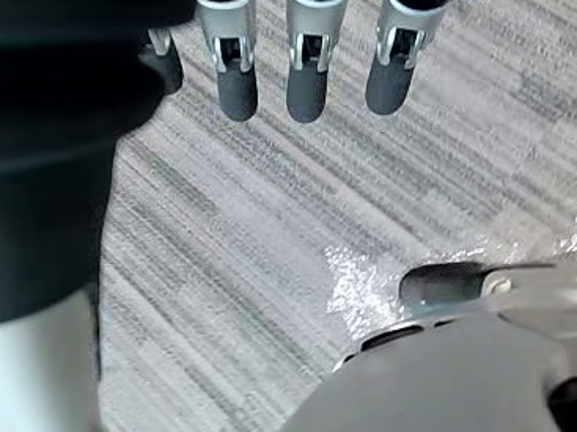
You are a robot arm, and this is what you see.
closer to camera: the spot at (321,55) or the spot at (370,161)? spot at (321,55)
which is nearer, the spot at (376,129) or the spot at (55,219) spot at (55,219)
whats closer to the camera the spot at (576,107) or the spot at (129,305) spot at (576,107)
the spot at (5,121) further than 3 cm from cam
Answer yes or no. yes
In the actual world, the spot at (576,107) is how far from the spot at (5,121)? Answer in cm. 58.9
